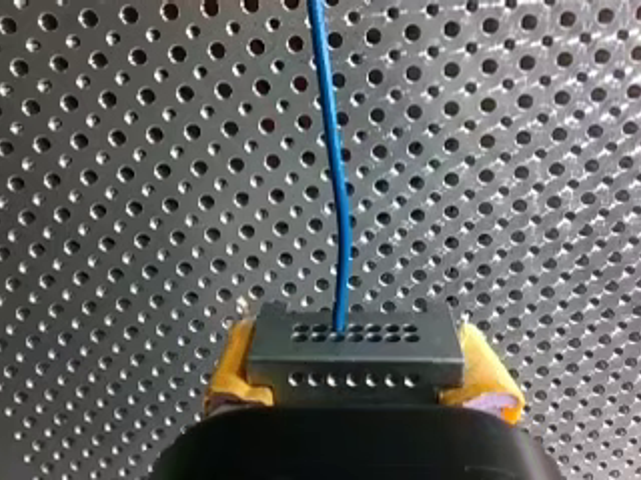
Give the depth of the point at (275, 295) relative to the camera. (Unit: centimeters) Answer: about 37.1 centimeters
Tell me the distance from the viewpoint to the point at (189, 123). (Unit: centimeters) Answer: about 32.8 centimeters
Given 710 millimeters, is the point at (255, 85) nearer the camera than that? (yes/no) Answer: yes
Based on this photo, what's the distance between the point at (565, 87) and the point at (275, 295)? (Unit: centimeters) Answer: about 20.4 centimeters
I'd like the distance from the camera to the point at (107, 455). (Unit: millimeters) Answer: about 418 millimeters
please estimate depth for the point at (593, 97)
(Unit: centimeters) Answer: about 33.0 centimeters
